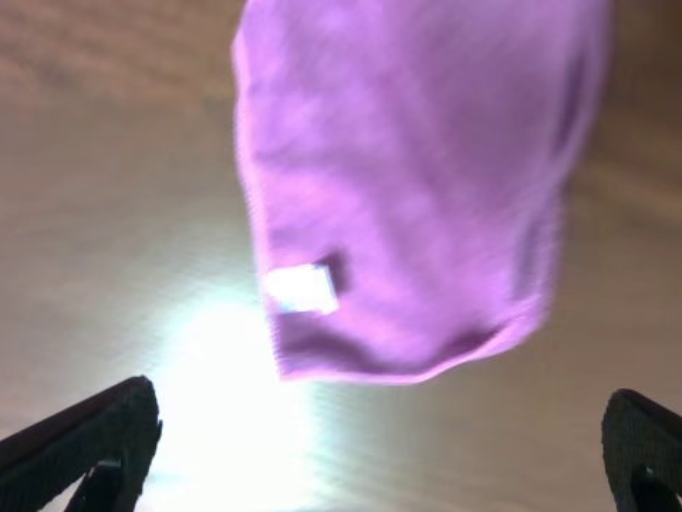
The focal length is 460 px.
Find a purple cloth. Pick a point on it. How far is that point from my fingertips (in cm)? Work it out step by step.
Where the fingertips would meet: pixel (377, 423), depth: about 9.5 cm
Purple cloth: pixel (418, 104), depth: about 21.5 cm
Ahead = object depth - fingertip depth = 21.5 - 9.5 = 12.0 cm
Right of the fingertips: about 1.9 cm
Down from the fingertips: about -10.4 cm
Distance = sqrt(ahead^2 + right^2 + down^2) = sqrt(12.0^2 + 1.9^2 + (-10.4)^2) = 16.0 cm
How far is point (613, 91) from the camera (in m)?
0.216
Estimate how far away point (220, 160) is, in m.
0.226
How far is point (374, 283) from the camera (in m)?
0.227
